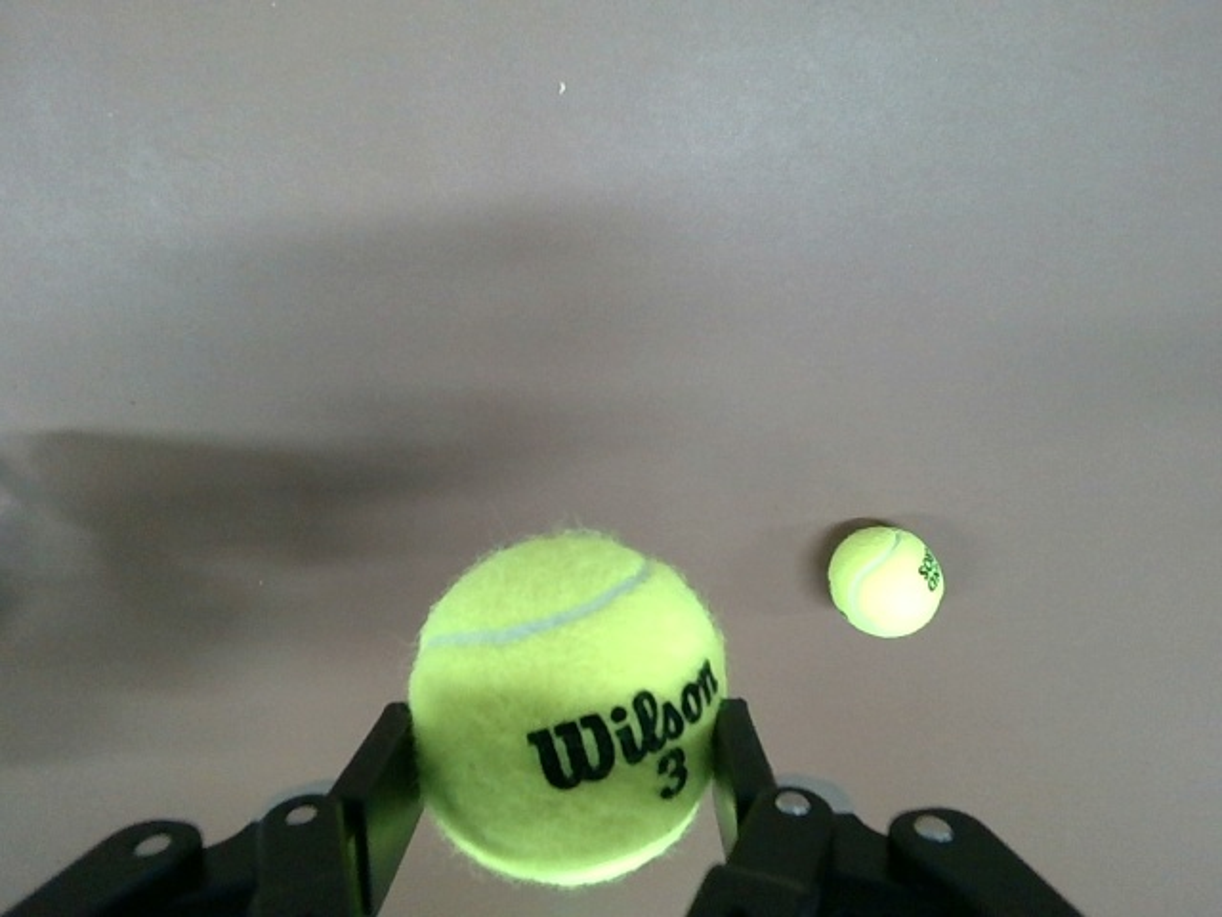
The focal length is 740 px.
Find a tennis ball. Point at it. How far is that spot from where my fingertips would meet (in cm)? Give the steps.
Where the fingertips would meet: pixel (566, 730), depth ≈ 16.4 cm
Tennis ball: pixel (566, 682), depth ≈ 12.3 cm
Forward = object depth - fingertip depth = 12.3 - 16.4 = -4.1 cm
Right of the fingertips ≈ 0.3 cm
Down from the fingertips ≈ -2.3 cm
Straight-line distance = √(forward² + right² + down²) = √((-4.1)² + 0.3² + (-2.3)²) = 4.7 cm
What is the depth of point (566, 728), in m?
0.122
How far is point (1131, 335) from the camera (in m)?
0.433
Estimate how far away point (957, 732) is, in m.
0.538
